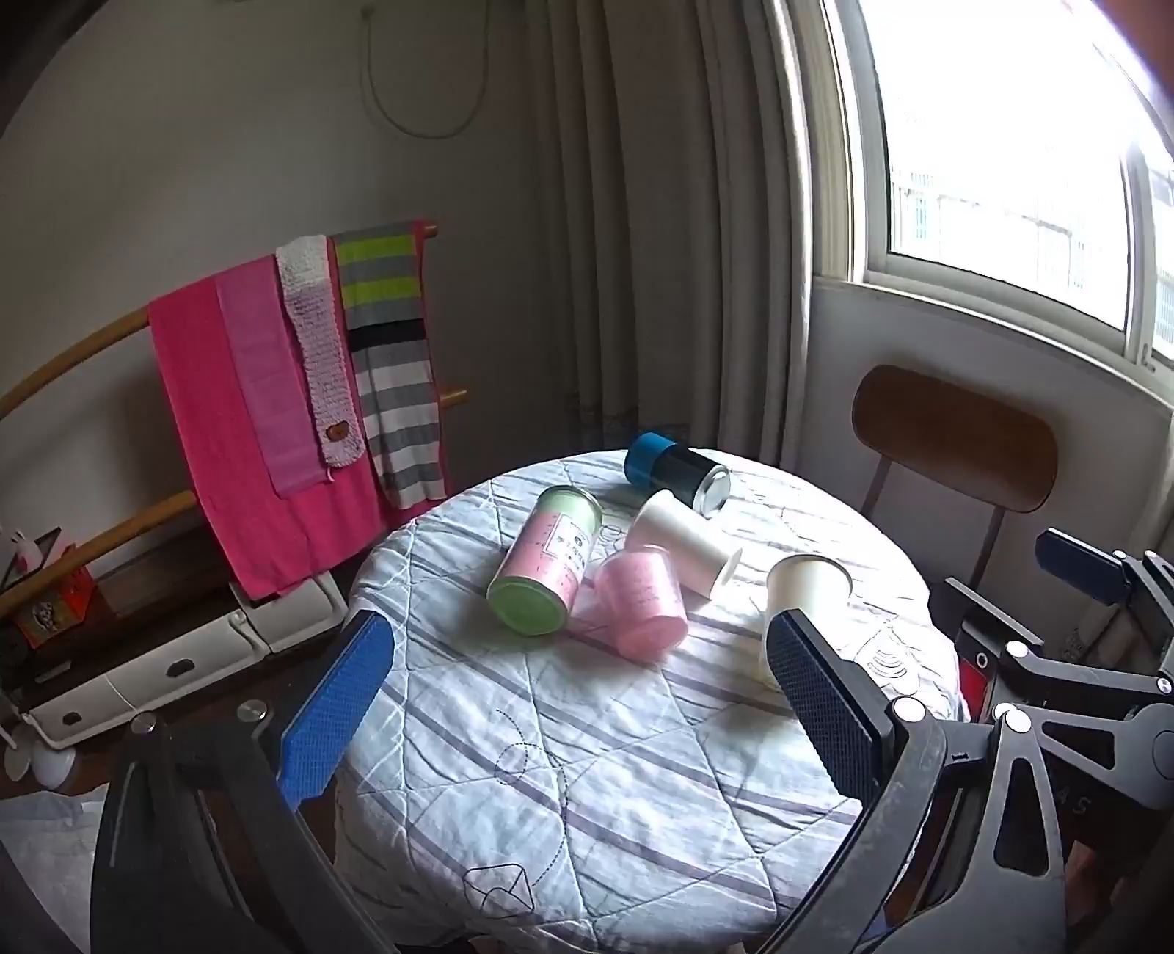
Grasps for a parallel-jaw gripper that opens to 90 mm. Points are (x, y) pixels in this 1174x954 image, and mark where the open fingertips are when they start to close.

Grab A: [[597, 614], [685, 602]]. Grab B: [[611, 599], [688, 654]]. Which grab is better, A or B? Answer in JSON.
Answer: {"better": "A", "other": "finger_hits_object"}

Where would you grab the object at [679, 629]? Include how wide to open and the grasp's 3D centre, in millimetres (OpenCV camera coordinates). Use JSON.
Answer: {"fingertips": [[590, 613], [690, 597]], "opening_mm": 80, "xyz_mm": [49, 94, 339]}

